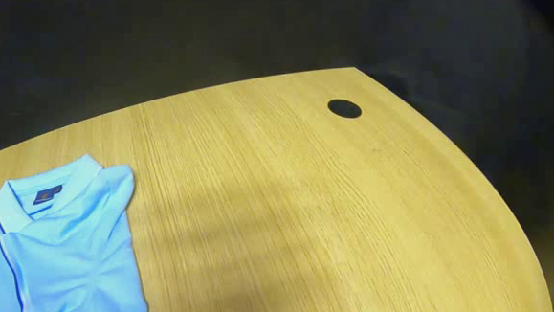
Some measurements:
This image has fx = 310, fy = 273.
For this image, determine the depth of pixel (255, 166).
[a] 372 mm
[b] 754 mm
a
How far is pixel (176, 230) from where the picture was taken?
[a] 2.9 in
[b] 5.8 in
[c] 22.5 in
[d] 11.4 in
d
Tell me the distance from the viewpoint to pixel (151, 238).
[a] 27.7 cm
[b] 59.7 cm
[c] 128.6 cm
a
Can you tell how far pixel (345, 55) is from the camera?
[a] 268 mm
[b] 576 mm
b
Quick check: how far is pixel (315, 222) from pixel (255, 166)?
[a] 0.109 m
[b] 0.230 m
a
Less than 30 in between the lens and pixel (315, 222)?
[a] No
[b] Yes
b
